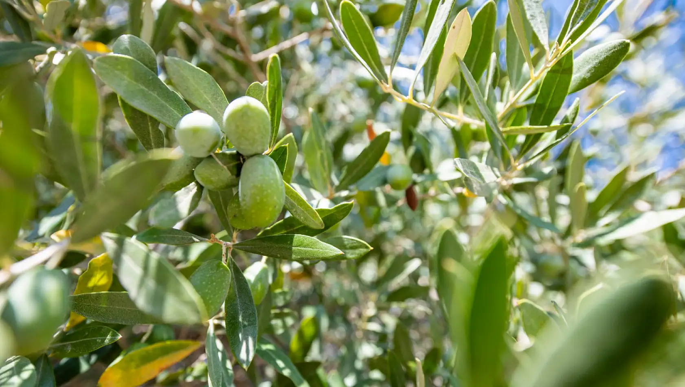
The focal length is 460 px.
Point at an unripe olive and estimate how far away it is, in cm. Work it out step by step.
Location: (261, 190)
Opposite edges: (260, 155), (262, 227)
Size in pixels = sqrt((262 - 260)^2 + (227 - 155)^2) = 72 px
Actual size: about 2.1 cm
Distance from the camera = focal length * actual size / size in pixels = 460 * 2.1 / 72 = 13.4 cm
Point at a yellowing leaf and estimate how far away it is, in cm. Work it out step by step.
Location: (453, 51)
Opposite edges: (433, 103), (467, 10)
Size in pixels = sqrt((467 - 433)^2 + (103 - 10)^2) = 99 px
Actual size: about 3.9 cm
Distance from the camera = focal length * actual size / size in pixels = 460 * 3.9 / 99 = 18.1 cm
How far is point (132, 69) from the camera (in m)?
0.15
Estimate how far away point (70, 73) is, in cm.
12.0
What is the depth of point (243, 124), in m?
0.14
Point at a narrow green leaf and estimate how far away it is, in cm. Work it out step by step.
Location: (75, 123)
Opposite edges: (70, 52), (81, 200)
Size in pixels = sqrt((81 - 70)^2 + (200 - 52)^2) = 148 px
Actual size: about 3.9 cm
Distance from the camera = focal length * actual size / size in pixels = 460 * 3.9 / 148 = 12.1 cm
